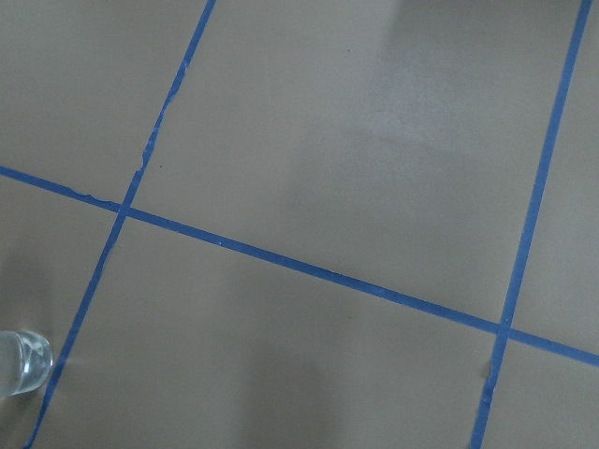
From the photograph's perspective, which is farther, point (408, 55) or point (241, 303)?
point (408, 55)

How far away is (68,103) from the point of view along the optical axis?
495mm

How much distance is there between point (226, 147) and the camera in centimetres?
46.7

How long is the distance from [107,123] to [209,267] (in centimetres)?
20.4

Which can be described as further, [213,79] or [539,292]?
[213,79]

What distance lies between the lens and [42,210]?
18.55 inches

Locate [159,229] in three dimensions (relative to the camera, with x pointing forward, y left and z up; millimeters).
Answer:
(455, 148, -7)

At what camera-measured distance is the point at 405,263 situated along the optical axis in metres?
0.426

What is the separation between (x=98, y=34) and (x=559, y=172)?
1.745 ft

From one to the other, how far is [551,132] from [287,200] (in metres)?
0.277

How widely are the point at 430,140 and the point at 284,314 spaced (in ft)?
0.763

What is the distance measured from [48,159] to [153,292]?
0.198m

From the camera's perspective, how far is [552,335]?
15.81 inches

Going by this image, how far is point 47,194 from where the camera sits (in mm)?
475

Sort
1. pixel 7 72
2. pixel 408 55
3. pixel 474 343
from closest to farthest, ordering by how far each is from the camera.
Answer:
pixel 474 343, pixel 408 55, pixel 7 72

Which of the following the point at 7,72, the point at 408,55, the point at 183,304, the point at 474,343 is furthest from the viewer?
the point at 7,72

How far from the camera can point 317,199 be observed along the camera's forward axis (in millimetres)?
447

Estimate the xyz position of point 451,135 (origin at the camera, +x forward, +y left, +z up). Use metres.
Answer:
(0.448, -0.156, 0.091)

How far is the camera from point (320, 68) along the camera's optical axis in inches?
18.74

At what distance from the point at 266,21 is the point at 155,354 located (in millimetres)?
381

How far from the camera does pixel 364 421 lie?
401mm

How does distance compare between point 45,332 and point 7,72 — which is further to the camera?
point 7,72

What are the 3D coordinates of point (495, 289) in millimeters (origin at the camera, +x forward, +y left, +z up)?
(414, -186, -64)
